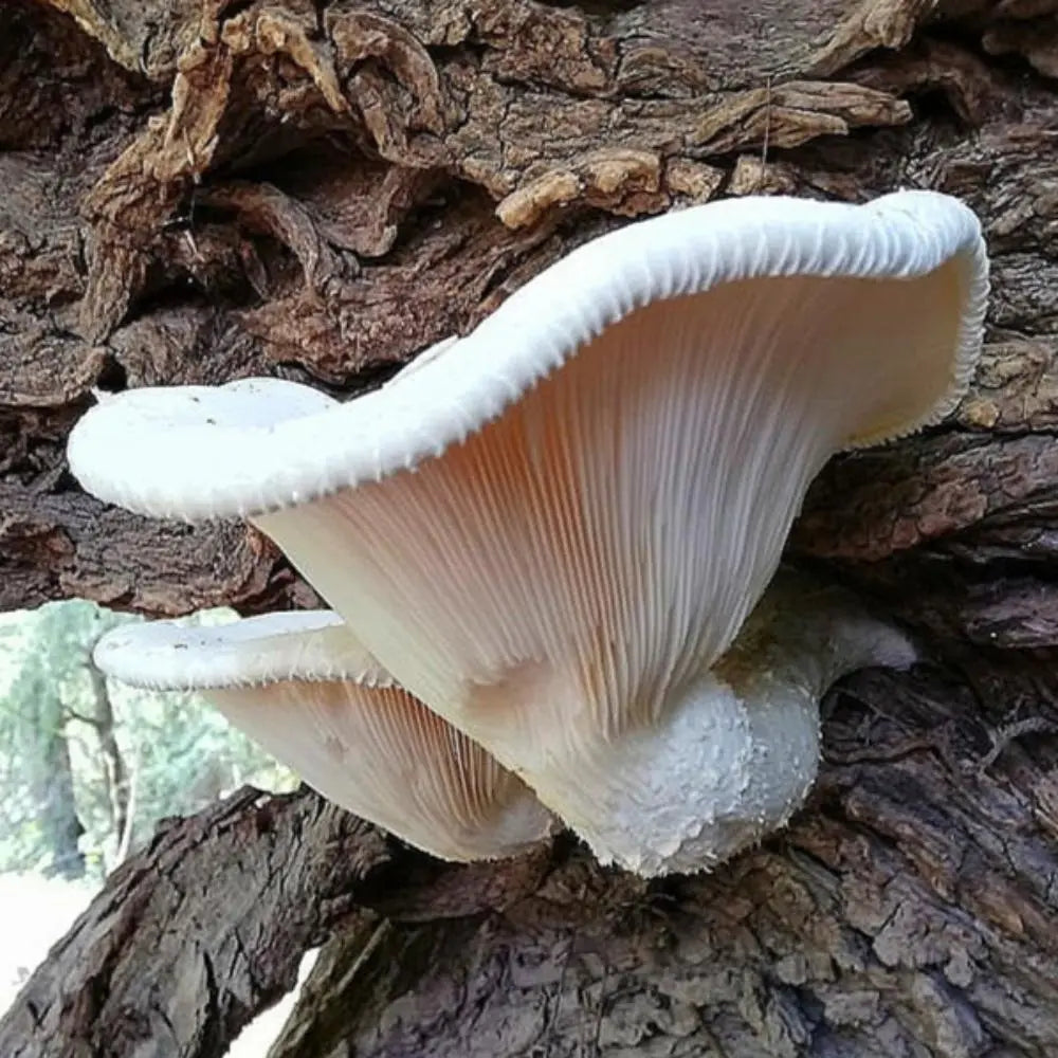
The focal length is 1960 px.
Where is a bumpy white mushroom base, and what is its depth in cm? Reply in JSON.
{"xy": [719, 740], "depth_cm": 34.2}
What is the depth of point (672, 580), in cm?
31.9
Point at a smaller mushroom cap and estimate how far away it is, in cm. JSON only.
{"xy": [339, 728], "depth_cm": 37.4}
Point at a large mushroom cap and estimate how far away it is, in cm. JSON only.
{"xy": [545, 338], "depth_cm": 26.3}
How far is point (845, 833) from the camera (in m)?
0.392
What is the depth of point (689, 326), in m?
0.287
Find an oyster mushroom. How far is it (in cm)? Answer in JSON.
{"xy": [603, 496], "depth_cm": 30.2}
